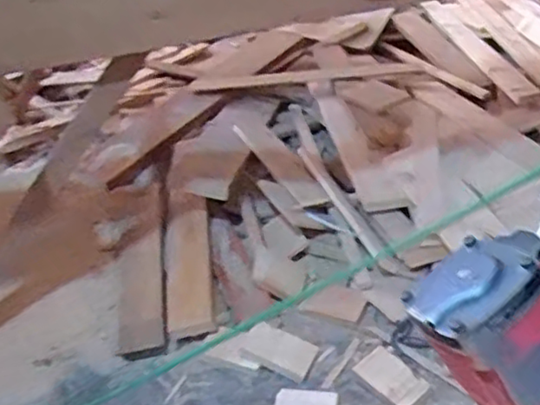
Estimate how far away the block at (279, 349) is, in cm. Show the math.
Edges: (244, 334), (311, 366)
Actual size: about 15.5 cm
Size in the image = sqrt((311 - 244)^2 + (366 - 334)^2) = 74 px
Focal length: about 660 px
Distance = focal length * actual size / size in the image = 660 * 15.5 / 74 = 138.2 cm
